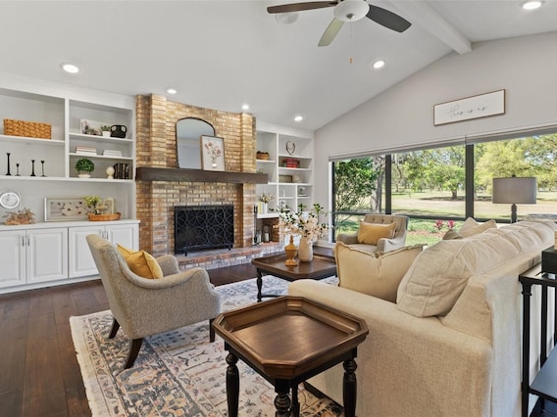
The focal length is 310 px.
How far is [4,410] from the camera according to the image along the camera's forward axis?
1.72 m

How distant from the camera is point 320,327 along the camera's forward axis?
1.29 m

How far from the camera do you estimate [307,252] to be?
128 inches

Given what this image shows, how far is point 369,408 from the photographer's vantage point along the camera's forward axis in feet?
4.72

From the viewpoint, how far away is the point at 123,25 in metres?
3.36

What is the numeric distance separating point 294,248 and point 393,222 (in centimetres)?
211

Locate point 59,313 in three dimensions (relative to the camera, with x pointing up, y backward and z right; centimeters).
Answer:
(-107, -315, -222)

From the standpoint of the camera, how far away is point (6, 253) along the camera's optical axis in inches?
145

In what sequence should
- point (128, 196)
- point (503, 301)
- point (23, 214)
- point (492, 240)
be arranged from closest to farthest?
point (503, 301) → point (492, 240) → point (23, 214) → point (128, 196)

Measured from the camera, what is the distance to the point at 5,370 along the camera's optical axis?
2.11 m

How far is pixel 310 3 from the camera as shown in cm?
261

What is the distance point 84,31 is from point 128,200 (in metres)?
2.40

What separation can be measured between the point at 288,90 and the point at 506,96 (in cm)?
312

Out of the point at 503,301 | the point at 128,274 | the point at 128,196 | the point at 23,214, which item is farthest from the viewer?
the point at 128,196

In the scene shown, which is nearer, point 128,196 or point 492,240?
point 492,240

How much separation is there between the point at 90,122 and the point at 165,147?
1071 mm

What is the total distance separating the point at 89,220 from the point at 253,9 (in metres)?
3.61

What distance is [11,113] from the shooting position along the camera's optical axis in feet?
13.6

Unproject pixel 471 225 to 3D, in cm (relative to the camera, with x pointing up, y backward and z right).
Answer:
(-17, -291, 186)

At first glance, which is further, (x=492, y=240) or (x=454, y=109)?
(x=454, y=109)

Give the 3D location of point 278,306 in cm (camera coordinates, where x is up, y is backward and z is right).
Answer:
(-47, -147, 0)

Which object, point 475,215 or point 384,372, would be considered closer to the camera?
point 384,372

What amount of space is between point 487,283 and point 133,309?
204 centimetres
